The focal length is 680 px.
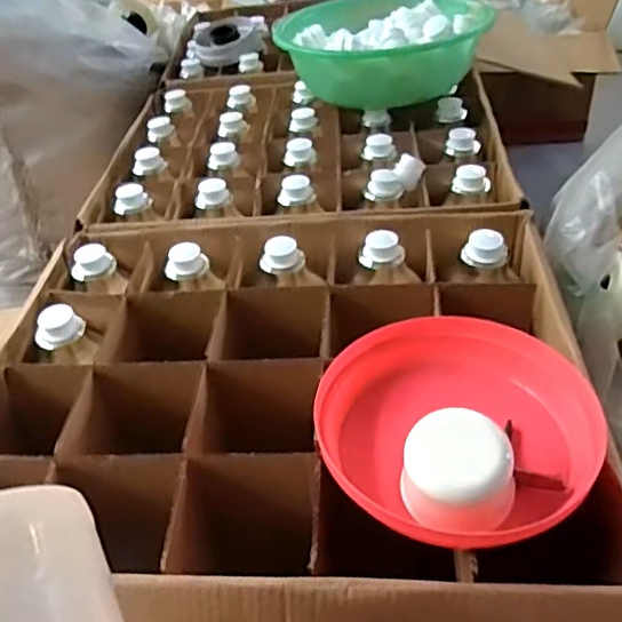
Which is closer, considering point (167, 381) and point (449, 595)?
point (449, 595)

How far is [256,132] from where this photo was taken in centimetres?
120.6

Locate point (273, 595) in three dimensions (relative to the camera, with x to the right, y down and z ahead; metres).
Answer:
(-0.028, 0.211, 0.505)

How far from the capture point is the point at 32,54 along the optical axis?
126.5 cm

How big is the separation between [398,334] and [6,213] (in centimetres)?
99.9

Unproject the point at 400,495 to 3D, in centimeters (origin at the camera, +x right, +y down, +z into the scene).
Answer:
(7.3, 15.0, 55.4)

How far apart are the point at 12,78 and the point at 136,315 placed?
0.74 m

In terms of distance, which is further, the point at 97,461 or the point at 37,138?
the point at 37,138

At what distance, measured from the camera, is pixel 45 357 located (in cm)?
76.9

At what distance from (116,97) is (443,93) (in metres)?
0.66

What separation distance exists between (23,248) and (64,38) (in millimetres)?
421

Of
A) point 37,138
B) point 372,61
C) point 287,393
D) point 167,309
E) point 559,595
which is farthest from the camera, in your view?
point 37,138

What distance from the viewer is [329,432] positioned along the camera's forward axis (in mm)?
592

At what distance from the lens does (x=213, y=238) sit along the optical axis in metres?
0.89

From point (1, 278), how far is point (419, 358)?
3.525 ft

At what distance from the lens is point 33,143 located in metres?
1.30

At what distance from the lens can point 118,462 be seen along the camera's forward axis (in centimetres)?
60.6

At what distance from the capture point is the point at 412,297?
2.554ft

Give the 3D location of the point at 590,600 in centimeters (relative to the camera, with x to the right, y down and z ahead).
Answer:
(19.5, 20.2, 47.9)

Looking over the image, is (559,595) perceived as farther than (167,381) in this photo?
No

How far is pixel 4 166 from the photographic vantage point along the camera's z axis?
1.30 metres

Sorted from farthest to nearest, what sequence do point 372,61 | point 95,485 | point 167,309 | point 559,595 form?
point 372,61 > point 167,309 > point 95,485 > point 559,595

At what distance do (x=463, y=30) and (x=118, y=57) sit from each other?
68.8cm
